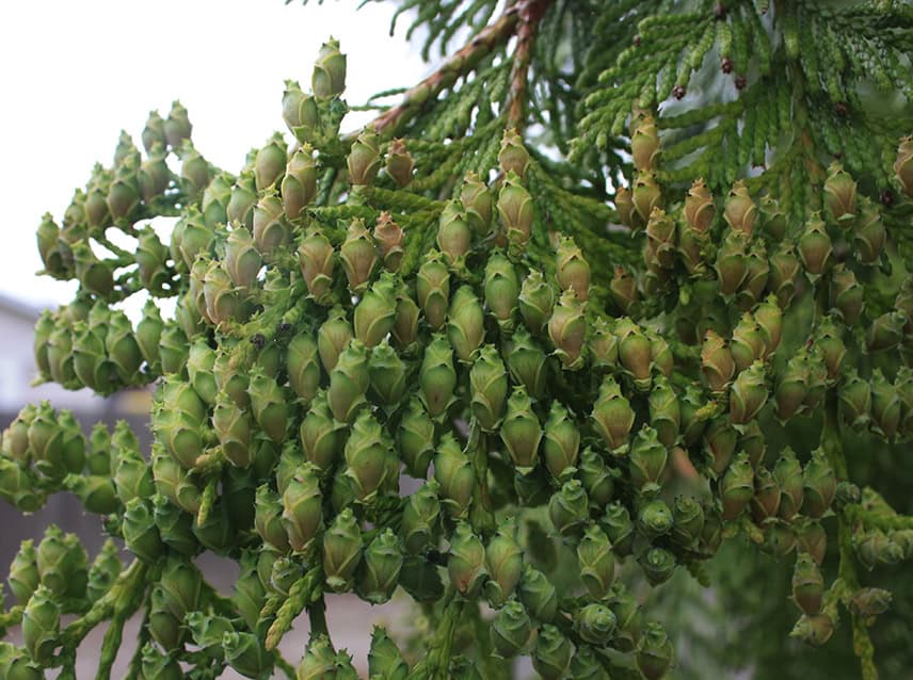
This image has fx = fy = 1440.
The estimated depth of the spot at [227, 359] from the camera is 199 millimeters.
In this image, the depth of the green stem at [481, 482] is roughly 210 millimeters.
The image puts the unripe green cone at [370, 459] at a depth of 193 millimeters.
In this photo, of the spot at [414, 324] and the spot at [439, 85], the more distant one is the spot at [439, 85].
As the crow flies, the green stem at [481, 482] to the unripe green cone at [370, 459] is 23 millimeters.
